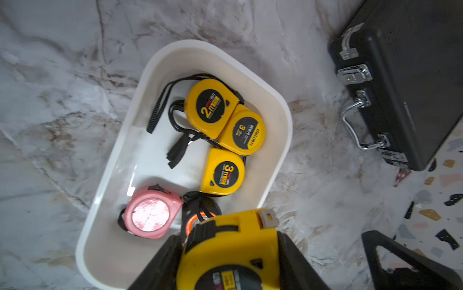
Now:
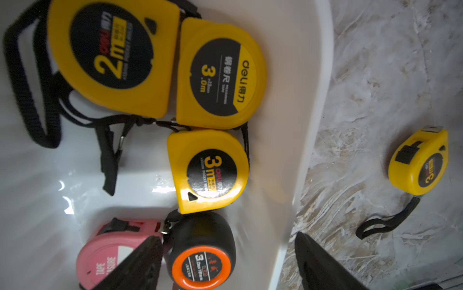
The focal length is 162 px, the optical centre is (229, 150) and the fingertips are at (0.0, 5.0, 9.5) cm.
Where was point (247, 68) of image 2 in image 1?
[257, 132]
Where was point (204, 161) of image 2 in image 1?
[225, 167]
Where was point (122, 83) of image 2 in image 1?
[207, 120]
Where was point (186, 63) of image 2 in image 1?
[234, 121]
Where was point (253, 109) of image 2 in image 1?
[254, 150]
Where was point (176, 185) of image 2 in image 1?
[205, 174]
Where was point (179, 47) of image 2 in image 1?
[232, 113]
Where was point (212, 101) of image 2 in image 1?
[239, 140]
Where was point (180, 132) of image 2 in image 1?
[217, 148]
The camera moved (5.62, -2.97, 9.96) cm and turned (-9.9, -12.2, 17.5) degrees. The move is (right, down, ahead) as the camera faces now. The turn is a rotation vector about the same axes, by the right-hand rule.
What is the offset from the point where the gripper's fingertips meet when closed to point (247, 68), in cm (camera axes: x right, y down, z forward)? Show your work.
In image 1: (257, 132)
Lens distortion: small
Corrected for the turn = (257, 132) rotated by (9.9, 12.2, -17.5) degrees = (284, 87)
Disparity in x = 284 - 247 = 37 px
Pixels from centre = 284 - 229 = 55 px
Depth = (focal length * move right - pixels from centre * move ahead) / disparity = (162 * 5.62 - 55 * 9.96) / 37 = (910.44 - 547.8) / 37 = 362.64 / 37 = 9.8 cm
Right of the camera ≈ 1.1 cm
Down from the camera ≈ -4.6 cm
Offset = (right, down, depth) - fingertips = (1.1, -4.6, 9.8) - (0.0, 5.0, 9.5) = (1.1, -9.6, 0.3) cm
Between the fingers? no
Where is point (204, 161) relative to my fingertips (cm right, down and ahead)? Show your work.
In image 1: (225, 167)
Lens distortion: small
Corrected for the turn = (225, 167) rotated by (9.9, 12.2, -17.5) degrees = (260, 134)
Disparity in x = 260 - 204 = 56 px
Pixels from centre = 260 - 229 = 31 px
Depth = (focal length * move right - pixels from centre * move ahead) / disparity = (162 * 5.62 - 31 * 9.96) / 56 = (910.44 - 308.76) / 56 = 601.68 / 56 = 10.7 cm
Right of the camera = (x - centre x) * depth / focal length = (204 - 229) * 10.7 / 162 = -1.7 cm
Down from the camera = (y - centre y) * depth / focal length = (161 - 150) * 10.7 / 162 = 0.7 cm
Offset = (right, down, depth) - fingertips = (-1.7, 0.7, 10.7) - (0.0, 5.0, 9.5) = (-1.7, -4.3, 1.2) cm
Between the fingers? no
